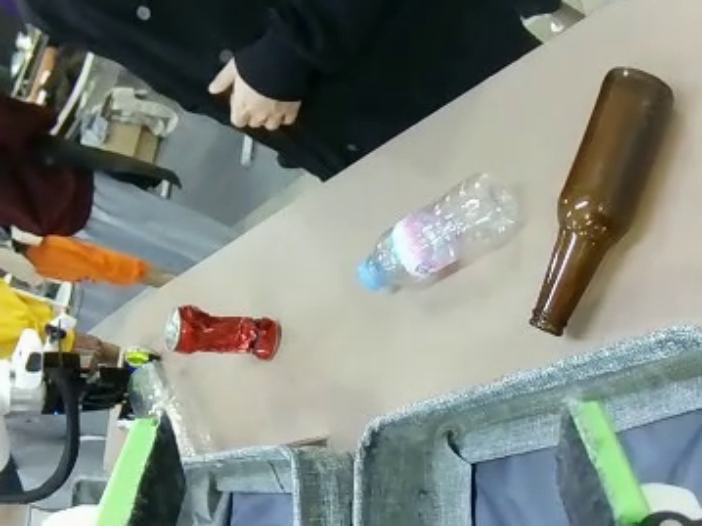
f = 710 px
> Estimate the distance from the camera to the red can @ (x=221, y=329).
I'd say 0.793 metres.
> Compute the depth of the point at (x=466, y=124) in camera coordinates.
Depth: 0.673 metres.
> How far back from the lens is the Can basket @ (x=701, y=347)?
Somewhere near 0.338 metres.
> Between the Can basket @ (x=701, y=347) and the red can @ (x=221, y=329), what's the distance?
Estimated: 0.562 metres.
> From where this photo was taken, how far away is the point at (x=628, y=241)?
0.487 metres or so.
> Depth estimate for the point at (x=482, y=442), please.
The camera is 0.523 metres from the point at (x=482, y=442).
